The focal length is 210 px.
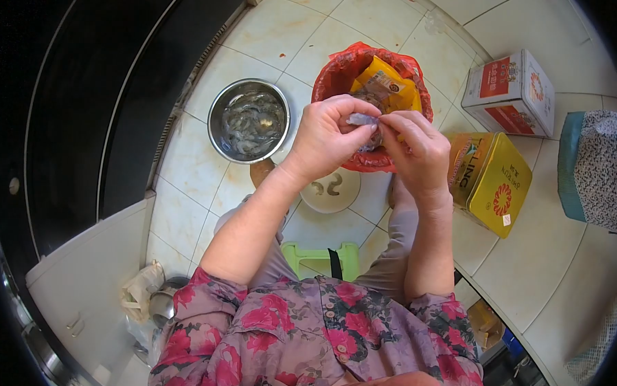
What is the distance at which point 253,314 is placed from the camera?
21.8 cm

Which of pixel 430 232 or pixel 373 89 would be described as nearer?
pixel 430 232

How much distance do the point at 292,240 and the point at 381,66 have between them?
2.194ft

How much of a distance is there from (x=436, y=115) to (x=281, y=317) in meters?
0.83

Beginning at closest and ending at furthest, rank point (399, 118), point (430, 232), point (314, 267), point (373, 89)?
1. point (399, 118)
2. point (430, 232)
3. point (373, 89)
4. point (314, 267)

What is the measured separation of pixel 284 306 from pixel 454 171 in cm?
55.5

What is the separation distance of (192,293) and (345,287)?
0.24m

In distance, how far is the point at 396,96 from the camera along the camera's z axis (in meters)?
0.46

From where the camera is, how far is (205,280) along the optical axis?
25.1 centimetres

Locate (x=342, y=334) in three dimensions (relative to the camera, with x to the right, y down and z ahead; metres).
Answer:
(0.044, 0.186, 0.233)

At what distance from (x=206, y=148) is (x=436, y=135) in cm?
75.7

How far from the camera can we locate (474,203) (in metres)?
0.40

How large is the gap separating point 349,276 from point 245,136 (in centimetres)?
59.6

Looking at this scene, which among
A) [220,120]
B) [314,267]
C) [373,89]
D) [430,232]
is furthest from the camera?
[314,267]

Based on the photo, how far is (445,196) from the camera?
22.7cm

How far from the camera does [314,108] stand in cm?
21.1

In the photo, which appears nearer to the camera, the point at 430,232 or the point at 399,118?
the point at 399,118

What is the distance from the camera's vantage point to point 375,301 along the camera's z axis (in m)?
0.28

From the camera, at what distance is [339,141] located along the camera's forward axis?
22.1 cm

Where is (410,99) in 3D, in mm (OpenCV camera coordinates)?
(232, -219, 415)

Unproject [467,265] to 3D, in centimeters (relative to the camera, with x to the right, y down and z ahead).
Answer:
(54.2, 24.1, 53.7)

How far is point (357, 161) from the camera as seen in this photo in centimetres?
43.9
